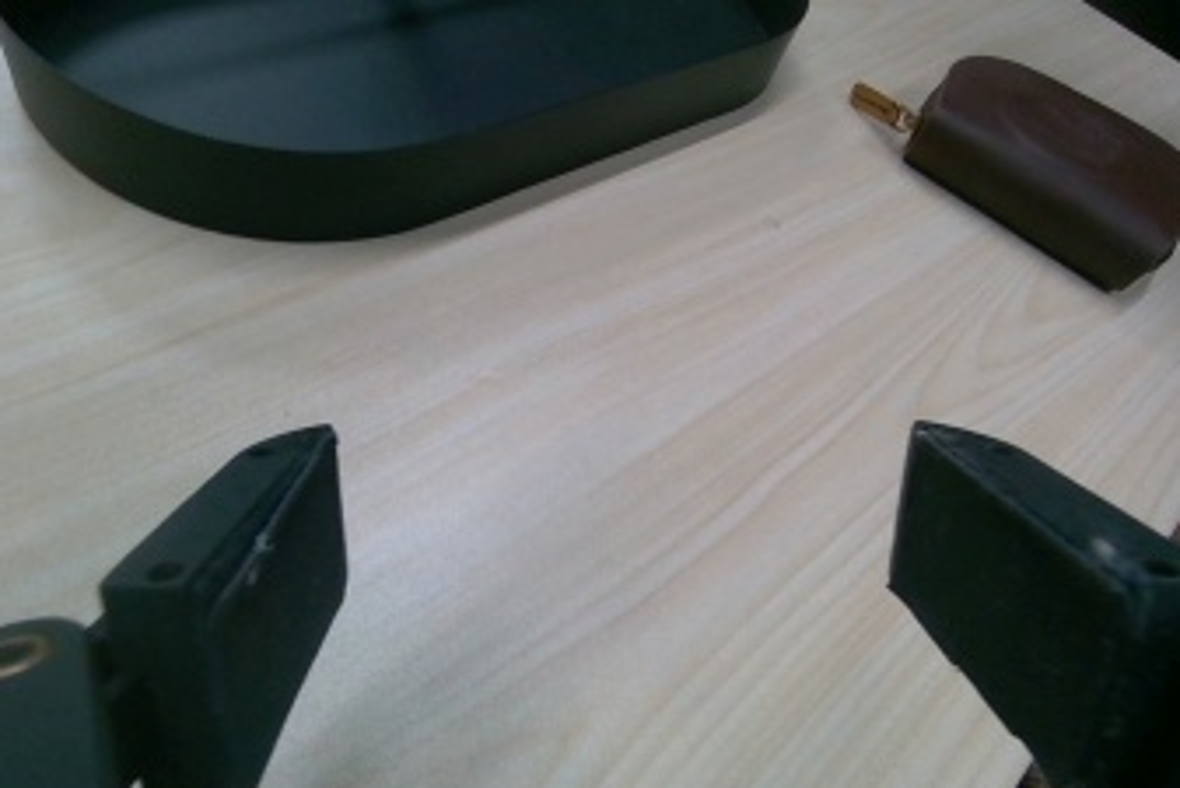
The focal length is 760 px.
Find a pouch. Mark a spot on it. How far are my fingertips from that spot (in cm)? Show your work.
Where the fingertips would meet: at (615, 464), depth ≈ 11.2 cm
Pouch: at (1059, 162), depth ≈ 27.7 cm
Ahead = object depth - fingertip depth = 27.7 - 11.2 = 16.5 cm
Right of the fingertips ≈ 17.9 cm
Down from the fingertips ≈ -10.1 cm
Straight-line distance = √(ahead² + right² + down²) = √(16.5² + 17.9² + (-10.1)²) = 26.4 cm
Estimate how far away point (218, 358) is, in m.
0.17
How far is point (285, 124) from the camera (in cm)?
22.2
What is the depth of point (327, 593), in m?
0.09
